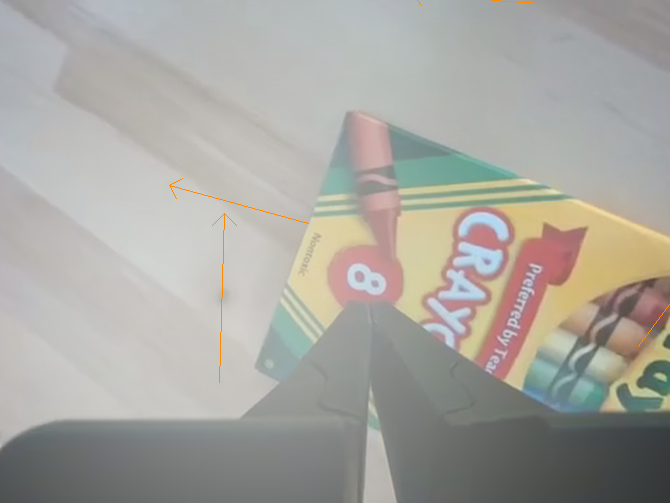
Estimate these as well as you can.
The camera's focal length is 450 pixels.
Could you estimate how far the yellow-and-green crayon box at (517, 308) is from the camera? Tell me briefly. About 0.107 meters from the camera.
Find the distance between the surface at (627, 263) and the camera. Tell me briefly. That's 0.099 meters.
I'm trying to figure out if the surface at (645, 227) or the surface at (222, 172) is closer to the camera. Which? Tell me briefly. The surface at (645, 227) is closer.
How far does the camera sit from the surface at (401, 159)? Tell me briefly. It's 0.108 meters away.
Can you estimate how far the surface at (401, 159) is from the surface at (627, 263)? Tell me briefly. That's roughly 0.054 meters.
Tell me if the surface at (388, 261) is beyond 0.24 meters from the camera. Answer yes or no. no
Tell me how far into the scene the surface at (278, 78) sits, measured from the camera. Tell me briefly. The surface at (278, 78) sits about 0.116 meters away.
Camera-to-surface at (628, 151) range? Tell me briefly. Estimated at 0.101 meters.
